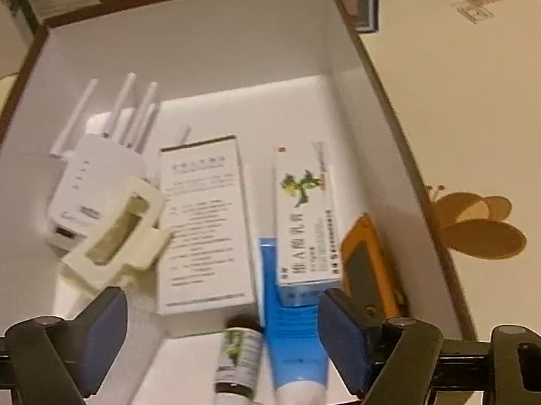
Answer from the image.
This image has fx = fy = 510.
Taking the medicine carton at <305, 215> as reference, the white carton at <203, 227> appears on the left side in the photo.
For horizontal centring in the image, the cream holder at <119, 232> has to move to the right.
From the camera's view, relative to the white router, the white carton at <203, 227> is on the right.
